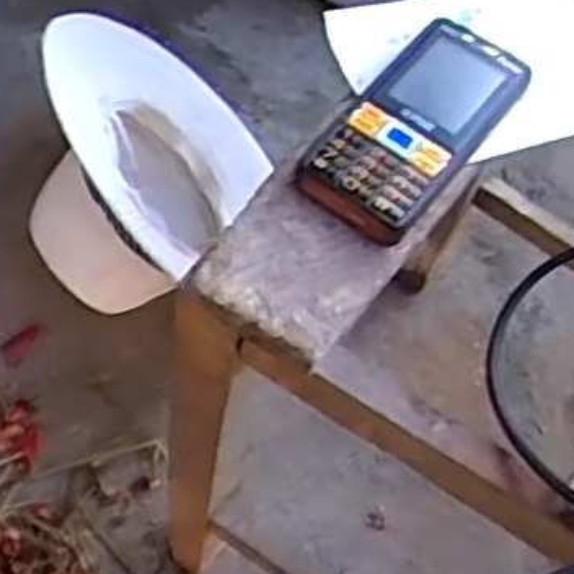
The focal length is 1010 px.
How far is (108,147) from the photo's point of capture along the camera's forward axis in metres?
0.796

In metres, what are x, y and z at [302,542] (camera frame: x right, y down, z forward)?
(0.010, 0.206, 0.829)

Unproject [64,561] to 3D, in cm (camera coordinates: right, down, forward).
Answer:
(-17.4, 21.4, 77.3)

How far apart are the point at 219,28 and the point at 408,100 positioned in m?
0.647

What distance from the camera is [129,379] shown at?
2.851 ft

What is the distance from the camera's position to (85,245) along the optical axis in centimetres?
83.4

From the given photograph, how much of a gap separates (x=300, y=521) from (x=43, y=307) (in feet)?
0.940

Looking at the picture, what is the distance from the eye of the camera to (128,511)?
81.6 cm

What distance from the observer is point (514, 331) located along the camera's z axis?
0.941 metres

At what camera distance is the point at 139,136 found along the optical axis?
91.9cm

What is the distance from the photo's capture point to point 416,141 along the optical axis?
1.538 ft

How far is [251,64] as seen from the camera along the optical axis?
1065 mm

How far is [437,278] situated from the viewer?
95.3 centimetres

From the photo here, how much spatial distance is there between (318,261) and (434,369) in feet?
1.625

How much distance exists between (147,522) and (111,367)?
141 mm

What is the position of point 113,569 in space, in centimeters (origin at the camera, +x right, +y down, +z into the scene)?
(-13.9, 22.5, 79.3)
